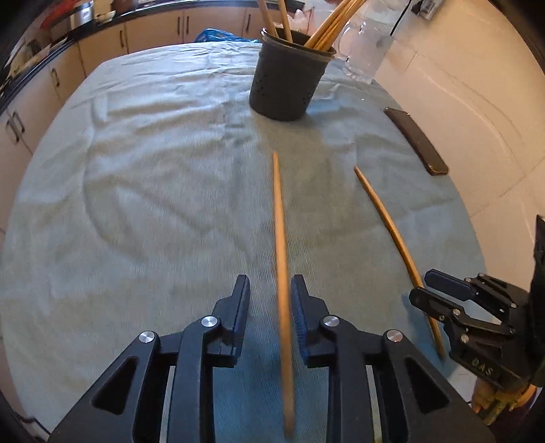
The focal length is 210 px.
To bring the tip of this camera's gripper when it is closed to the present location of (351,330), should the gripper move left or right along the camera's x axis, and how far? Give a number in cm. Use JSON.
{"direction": "right", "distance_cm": 3.2}

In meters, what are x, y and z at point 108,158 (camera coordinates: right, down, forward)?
(-0.167, -0.070, 0.159)

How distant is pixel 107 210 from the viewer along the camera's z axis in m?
0.14

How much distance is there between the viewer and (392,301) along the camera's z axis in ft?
0.52

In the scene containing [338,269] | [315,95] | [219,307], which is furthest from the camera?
[315,95]

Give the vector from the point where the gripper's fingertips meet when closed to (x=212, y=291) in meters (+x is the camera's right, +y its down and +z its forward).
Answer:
(-0.040, 0.009, 0.005)

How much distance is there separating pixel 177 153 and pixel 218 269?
0.12 metres

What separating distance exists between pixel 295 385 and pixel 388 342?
9.2 centimetres

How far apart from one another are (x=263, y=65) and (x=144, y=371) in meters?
0.26

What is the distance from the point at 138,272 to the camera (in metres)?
0.13

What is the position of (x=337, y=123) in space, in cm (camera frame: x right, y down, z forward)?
(9.1, -14.3, 25.3)

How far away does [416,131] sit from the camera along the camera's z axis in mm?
308

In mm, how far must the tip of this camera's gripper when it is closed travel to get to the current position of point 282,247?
35

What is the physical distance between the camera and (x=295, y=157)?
204 millimetres

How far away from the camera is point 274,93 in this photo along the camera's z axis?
0.642 feet

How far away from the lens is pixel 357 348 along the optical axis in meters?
0.06

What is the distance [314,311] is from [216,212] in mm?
109

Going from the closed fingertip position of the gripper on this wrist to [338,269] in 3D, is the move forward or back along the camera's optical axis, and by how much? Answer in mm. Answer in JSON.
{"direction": "forward", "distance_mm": 31}

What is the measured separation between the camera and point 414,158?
27.0 centimetres

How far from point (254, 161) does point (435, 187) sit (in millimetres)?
285

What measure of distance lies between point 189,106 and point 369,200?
234 millimetres

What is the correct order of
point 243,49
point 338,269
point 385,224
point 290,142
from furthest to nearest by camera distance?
point 243,49
point 290,142
point 385,224
point 338,269

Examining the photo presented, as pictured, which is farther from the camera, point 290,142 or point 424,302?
point 290,142

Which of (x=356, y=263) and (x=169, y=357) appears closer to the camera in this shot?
(x=169, y=357)

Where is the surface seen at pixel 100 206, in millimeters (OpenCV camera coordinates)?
(-150, -18, 139)

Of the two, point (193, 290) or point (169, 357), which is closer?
point (169, 357)

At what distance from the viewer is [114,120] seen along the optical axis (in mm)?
183
